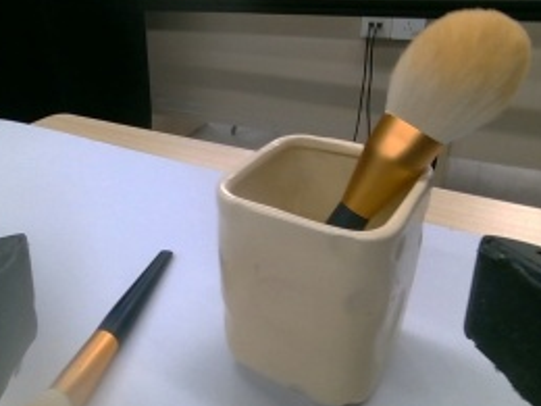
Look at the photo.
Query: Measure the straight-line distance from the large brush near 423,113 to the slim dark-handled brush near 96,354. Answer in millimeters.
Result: 198 millimeters
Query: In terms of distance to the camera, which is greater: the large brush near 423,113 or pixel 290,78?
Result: Pixel 290,78
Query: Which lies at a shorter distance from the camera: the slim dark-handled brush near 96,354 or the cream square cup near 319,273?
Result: The cream square cup
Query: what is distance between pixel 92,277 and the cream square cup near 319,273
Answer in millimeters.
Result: 195 millimeters
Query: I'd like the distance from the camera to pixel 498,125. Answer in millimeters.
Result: 1345 millimeters
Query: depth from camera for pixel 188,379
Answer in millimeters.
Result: 237 millimeters
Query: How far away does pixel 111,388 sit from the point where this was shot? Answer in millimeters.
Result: 230 millimeters
